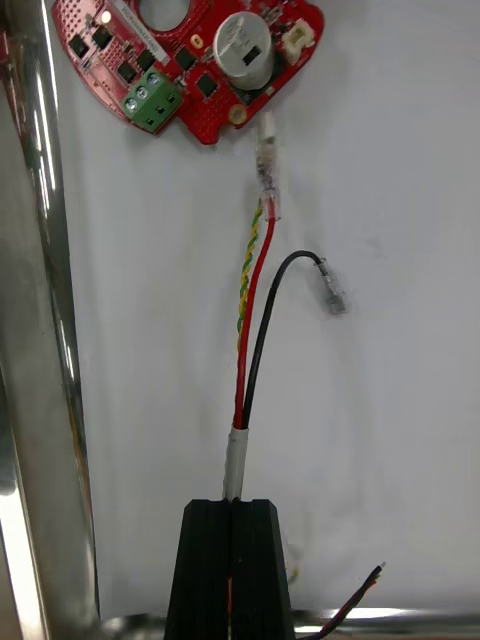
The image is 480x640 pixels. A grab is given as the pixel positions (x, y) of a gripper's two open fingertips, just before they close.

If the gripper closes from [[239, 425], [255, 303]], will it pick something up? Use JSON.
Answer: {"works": true}

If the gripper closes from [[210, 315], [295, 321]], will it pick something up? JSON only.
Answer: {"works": false, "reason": "misses"}

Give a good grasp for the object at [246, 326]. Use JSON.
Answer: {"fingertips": [[193, 361], [300, 365]]}

